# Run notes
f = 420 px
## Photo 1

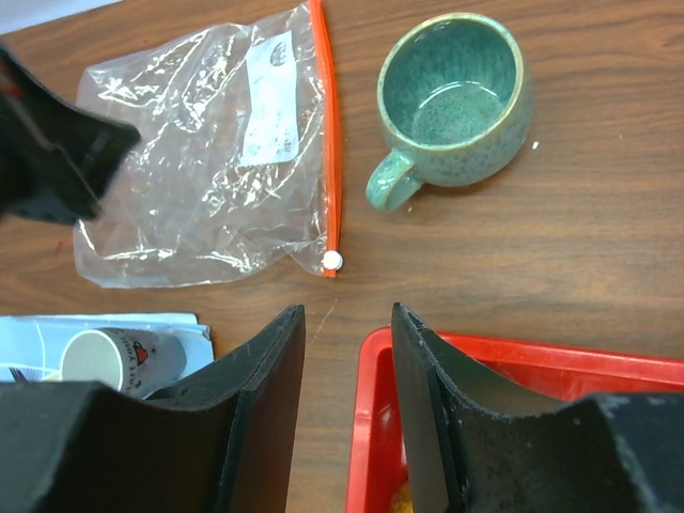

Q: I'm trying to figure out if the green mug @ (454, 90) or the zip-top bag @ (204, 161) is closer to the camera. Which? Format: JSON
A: {"estimate": "green mug"}
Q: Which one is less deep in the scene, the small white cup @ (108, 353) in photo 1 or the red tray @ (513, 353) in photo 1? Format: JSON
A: {"estimate": "red tray"}
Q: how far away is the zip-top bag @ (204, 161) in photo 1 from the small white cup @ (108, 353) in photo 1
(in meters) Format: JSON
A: {"estimate_m": 0.205}
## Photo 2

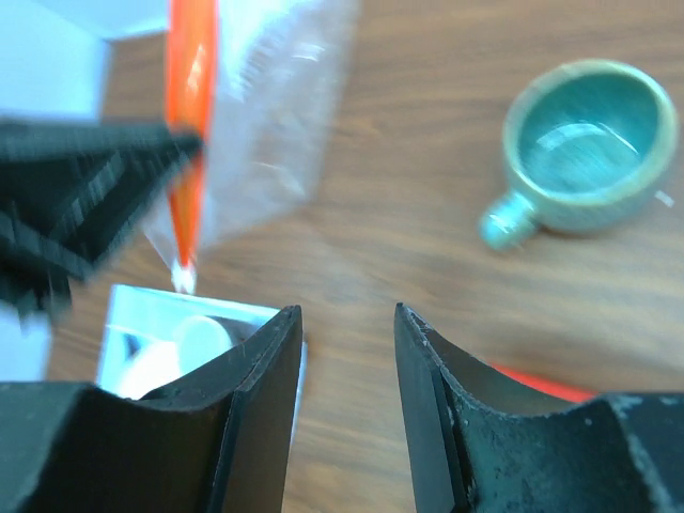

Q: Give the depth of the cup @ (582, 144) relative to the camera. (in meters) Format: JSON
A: {"estimate_m": 0.328}
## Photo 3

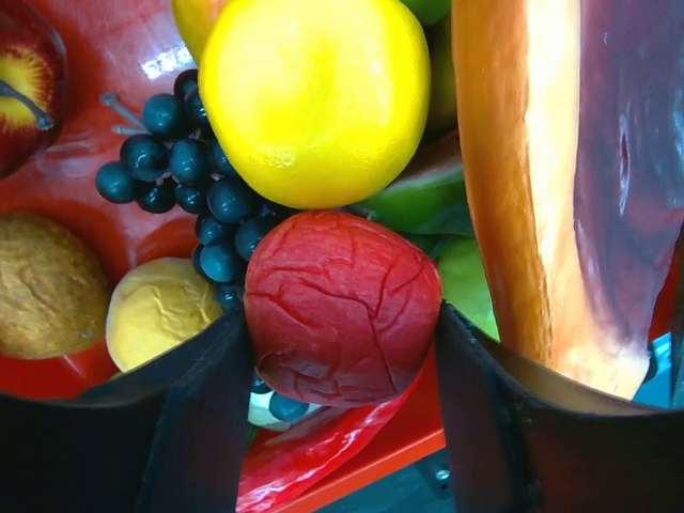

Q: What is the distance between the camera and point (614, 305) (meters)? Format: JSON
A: {"estimate_m": 0.130}
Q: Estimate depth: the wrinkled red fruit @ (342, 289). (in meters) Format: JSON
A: {"estimate_m": 0.115}
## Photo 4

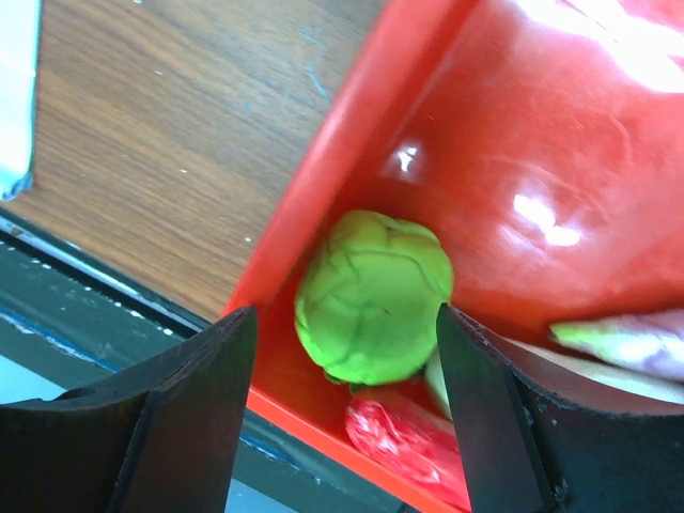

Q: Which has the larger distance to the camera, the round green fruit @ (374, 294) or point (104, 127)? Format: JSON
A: {"estimate": "point (104, 127)"}
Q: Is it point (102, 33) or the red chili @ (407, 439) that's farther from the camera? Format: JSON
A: {"estimate": "point (102, 33)"}
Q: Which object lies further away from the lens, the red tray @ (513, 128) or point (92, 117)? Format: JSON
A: {"estimate": "point (92, 117)"}
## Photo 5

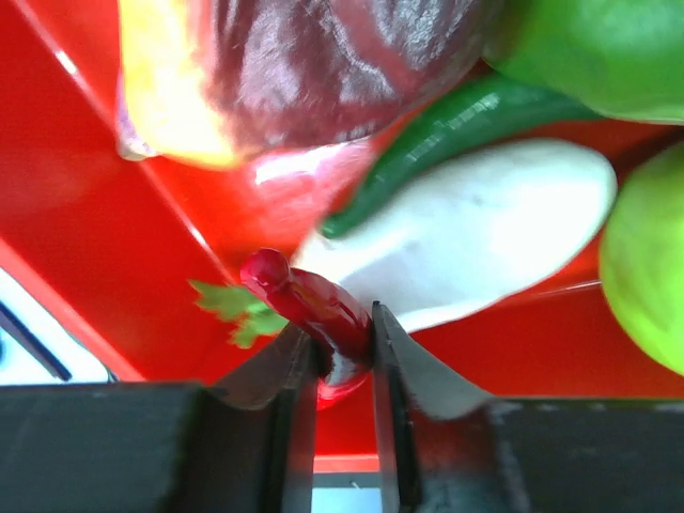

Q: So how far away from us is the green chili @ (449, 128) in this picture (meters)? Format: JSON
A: {"estimate_m": 0.131}
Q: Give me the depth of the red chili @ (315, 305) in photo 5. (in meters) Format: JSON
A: {"estimate_m": 0.107}
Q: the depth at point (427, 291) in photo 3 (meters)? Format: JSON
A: {"estimate_m": 0.122}
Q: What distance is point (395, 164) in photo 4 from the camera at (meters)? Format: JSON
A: {"estimate_m": 0.190}
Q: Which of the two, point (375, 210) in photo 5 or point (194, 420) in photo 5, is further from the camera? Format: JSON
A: {"estimate": "point (375, 210) in photo 5"}
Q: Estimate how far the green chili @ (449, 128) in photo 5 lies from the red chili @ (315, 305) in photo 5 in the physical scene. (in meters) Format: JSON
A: {"estimate_m": 0.070}
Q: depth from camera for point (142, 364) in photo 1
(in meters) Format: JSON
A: {"estimate_m": 0.346}
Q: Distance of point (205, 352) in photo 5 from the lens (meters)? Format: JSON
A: {"estimate_m": 0.224}
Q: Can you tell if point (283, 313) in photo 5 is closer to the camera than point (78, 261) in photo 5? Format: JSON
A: {"estimate": true}
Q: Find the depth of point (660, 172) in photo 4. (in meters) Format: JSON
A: {"estimate_m": 0.166}
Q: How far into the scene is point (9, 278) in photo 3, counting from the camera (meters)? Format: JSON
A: {"estimate_m": 0.164}
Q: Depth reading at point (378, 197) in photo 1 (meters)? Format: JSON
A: {"estimate_m": 0.292}
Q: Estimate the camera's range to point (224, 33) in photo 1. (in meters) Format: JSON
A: {"estimate_m": 0.398}
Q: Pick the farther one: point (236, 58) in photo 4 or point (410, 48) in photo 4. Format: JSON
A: {"estimate": "point (236, 58) in photo 4"}
